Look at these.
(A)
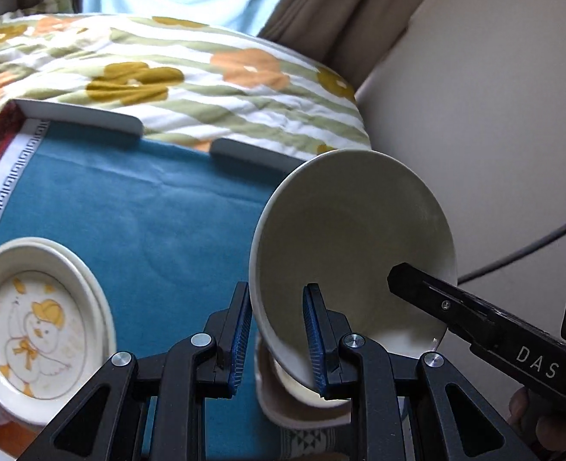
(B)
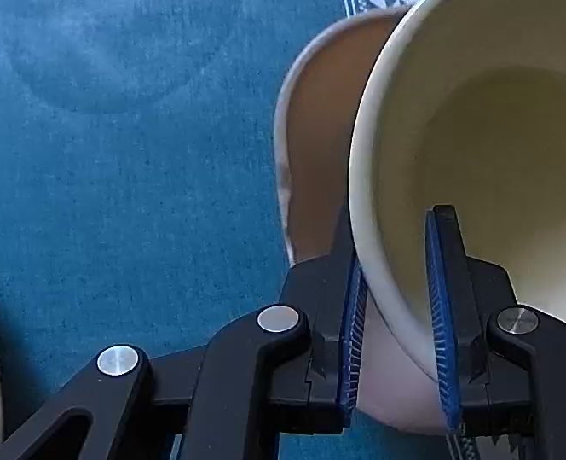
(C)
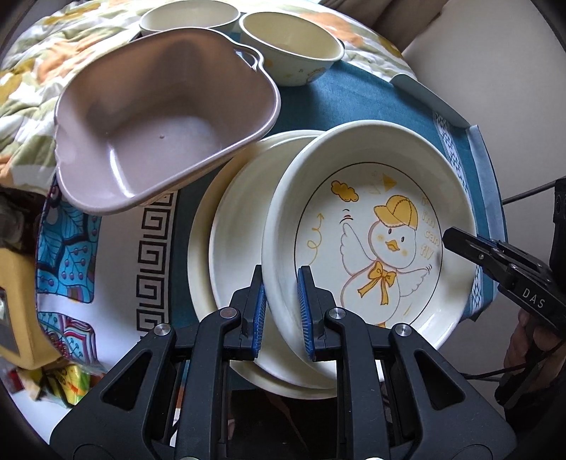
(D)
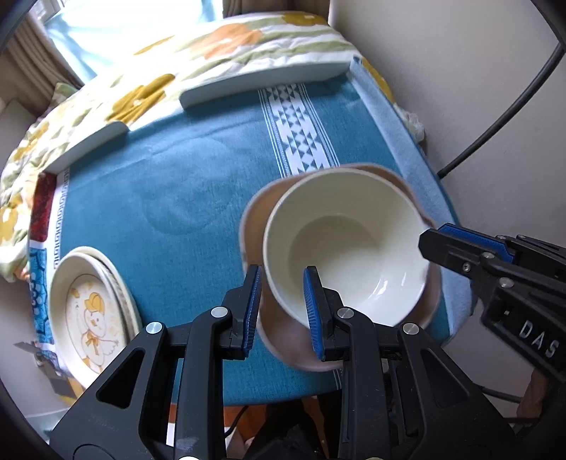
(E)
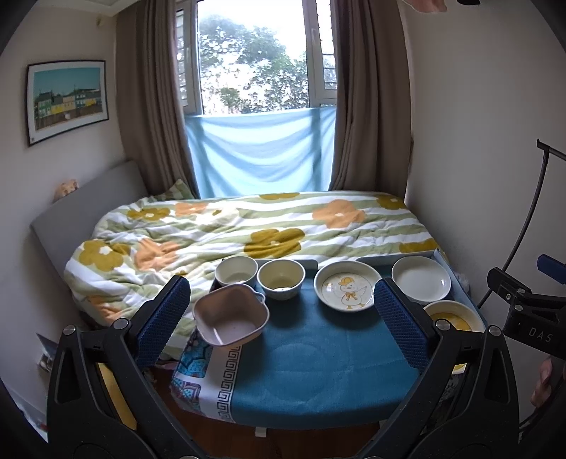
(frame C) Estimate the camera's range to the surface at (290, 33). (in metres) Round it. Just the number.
0.19
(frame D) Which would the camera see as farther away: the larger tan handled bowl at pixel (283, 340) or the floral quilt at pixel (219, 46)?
floral quilt
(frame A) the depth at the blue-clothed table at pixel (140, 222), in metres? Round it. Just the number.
0.27
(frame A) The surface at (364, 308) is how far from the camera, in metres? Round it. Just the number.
0.15
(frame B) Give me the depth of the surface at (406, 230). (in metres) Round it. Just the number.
0.13
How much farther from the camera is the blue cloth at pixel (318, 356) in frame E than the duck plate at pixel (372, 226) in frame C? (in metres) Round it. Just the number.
0.22
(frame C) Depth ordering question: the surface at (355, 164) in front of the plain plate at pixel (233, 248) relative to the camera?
No
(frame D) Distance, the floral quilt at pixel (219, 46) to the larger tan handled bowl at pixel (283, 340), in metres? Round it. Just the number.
0.91
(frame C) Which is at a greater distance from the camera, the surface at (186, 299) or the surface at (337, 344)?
surface at (186, 299)
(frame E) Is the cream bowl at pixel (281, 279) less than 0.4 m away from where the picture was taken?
No
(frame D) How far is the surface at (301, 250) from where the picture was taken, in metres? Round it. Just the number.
0.14
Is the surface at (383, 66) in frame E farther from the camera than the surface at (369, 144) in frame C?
Yes
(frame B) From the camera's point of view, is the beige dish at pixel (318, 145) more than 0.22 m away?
No
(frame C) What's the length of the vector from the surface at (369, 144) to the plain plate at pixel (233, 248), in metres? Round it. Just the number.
0.11
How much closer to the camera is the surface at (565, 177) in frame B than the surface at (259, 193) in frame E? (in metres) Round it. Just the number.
1.59
